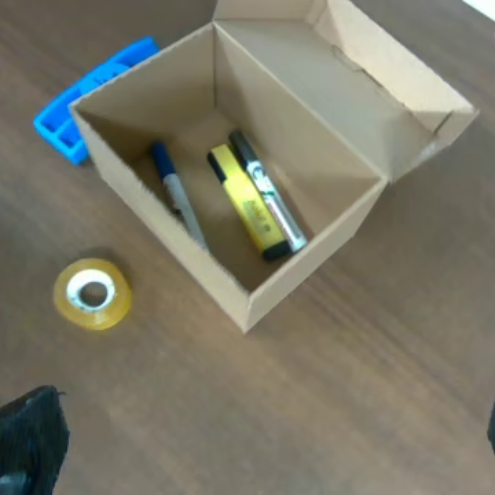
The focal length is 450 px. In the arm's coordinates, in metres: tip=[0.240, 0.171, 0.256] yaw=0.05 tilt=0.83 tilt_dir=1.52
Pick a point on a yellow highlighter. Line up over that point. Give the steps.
Yellow highlighter: at (268, 239)
Where the gripper would land: (244, 426)
Error right in the image ~ 0.015 m
Error up in the image ~ 0.151 m
Image right, in the arm's axes = (cos(yaw), sin(yaw)) = (cos(0.05), sin(0.05)) = (0.999, 0.050)
Image up, in the arm's axes = (-sin(yaw), cos(yaw)) = (-0.050, 0.999)
Move = error right * image right + error up * image up = 0.015 * (0.999, 0.050) + 0.151 * (-0.050, 0.999) = (0.007, 0.152) m
Goal = tip + move = (0.240, 0.171) + (0.007, 0.152) = (0.247, 0.323) m
Length of the move = sqrt(0.007**2 + 0.152**2) = 0.152 m
Already lined up (within 0.02 m)? 0.152 >= 0.02, so no
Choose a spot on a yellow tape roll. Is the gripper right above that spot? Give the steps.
Yellow tape roll: at (91, 289)
Where the gripper would land: (244, 426)
Error right in the image ~ -0.131 m
Error up in the image ~ 0.105 m
Image right, in the arm's axes = (cos(yaw), sin(yaw)) = (cos(0.05), sin(0.05)) = (0.999, 0.050)
Image up, in the arm's axes = (-sin(yaw), cos(yaw)) = (-0.050, 0.999)
Move = error right * image right + error up * image up = -0.131 * (0.999, 0.050) + 0.105 * (-0.050, 0.999) = (-0.136, 0.098) m
Goal = tip + move = (0.240, 0.171) + (-0.136, 0.098) = (0.104, 0.269) m
Length of the move = sqrt((-0.136)**2 + 0.098**2) = 0.168 m
Lined up (within 0.02 m)? 0.168 >= 0.02, so no
